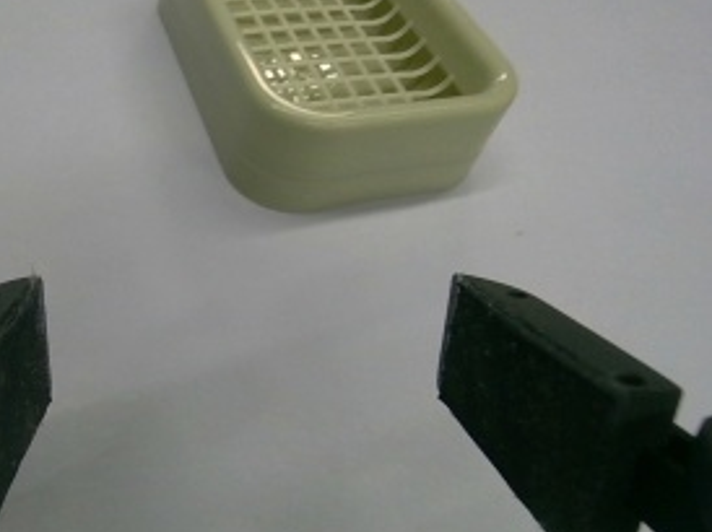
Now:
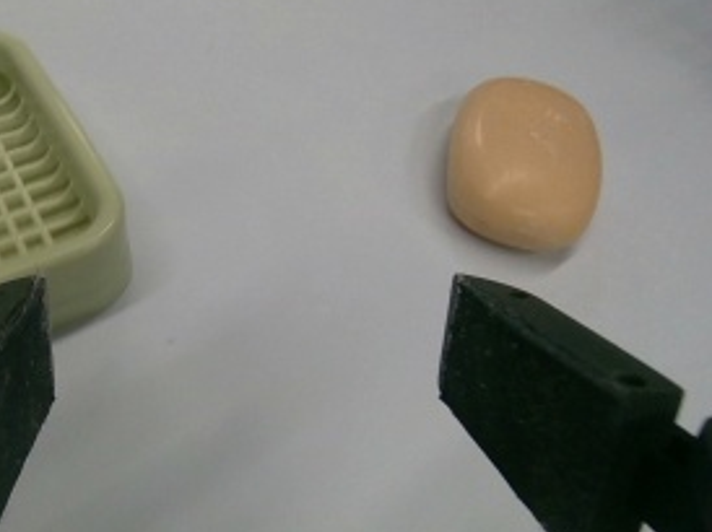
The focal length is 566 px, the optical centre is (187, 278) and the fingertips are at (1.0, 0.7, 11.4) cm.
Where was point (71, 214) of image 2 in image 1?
[437, 85]
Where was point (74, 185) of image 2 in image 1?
[440, 59]
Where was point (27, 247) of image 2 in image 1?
[386, 110]
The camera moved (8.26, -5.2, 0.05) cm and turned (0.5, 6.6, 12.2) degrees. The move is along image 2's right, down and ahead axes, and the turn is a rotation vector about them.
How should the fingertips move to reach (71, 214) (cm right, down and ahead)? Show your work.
In image 1: (437, 85)
Lens distortion: small
Without the rotation = (437, 85) rotated by (-0.5, -6.6, -12.2) degrees = (319, 58)
Shift in x = 319 − 71 = 248 px
Pixels from centre = 319 − 187 = 132 px
Depth = (focal length × move right − pixels from centre × move ahead) / shift = (566 × 8.26 − 132 × 0.05) / 248 = (4675.16 − 6.6) / 248 = 4668.56 / 248 = 18.8 cm
Right of the camera = (x − centre x) × depth / focal length = (71 − 187) × 18.8 / 566 = -3.9 cm
Down from the camera = (y − centre y) × depth / focal length = (214 − 278) × 18.8 / 566 = -2.1 cm
Offset = (right, down, depth) − fingertips = (-3.9, -2.1, 18.8) − (1.0, 0.7, 11.4) = (-4.9, -2.8, 7.4) cm
Would closing now pinch that exact spot? no
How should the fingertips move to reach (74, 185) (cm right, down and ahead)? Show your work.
In image 1: (440, 59)
Lens distortion: small
Without the rotation = (440, 59) rotated by (-0.5, -6.6, -12.2) degrees = (317, 33)
Shift in x = 317 − 74 = 243 px
Pixels from centre = 317 − 187 = 130 px
Depth = (focal length × move right − pixels from centre × move ahead) / shift = (566 × 8.26 − 130 × 0.05) / 243 = (4675.16 − 6.5) / 243 = 4668.66 / 243 = 19.2 cm
Right of the camera = (x − centre x) × depth / focal length = (74 − 187) × 19.2 / 566 = -3.8 cm
Down from the camera = (y − centre y) × depth / focal length = (185 − 278) × 19.2 / 566 = -3.2 cm
Offset = (right, down, depth) − fingertips = (-3.8, -3.2, 19.2) − (1.0, 0.7, 11.4) = (-4.8, -3.9, 7.8) cm
Would closing now pinch that exact spot? no
